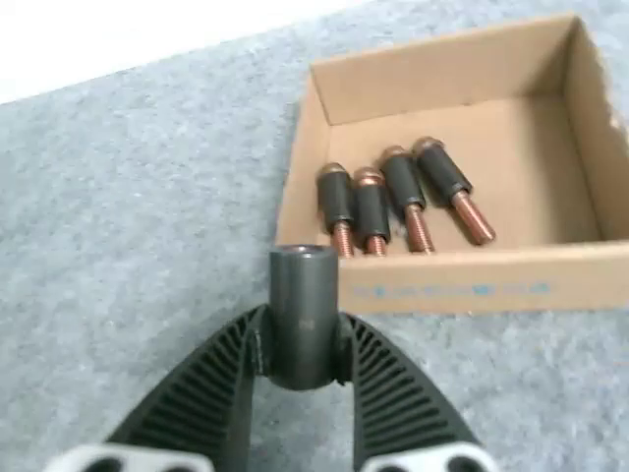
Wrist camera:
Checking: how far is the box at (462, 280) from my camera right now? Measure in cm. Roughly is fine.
It's 18 cm away.
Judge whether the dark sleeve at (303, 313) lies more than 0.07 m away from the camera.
Yes.
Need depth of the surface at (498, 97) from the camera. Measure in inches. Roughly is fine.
That's 11 in.
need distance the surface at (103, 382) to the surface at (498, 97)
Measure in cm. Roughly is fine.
Approximately 29 cm.
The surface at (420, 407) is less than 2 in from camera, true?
No.
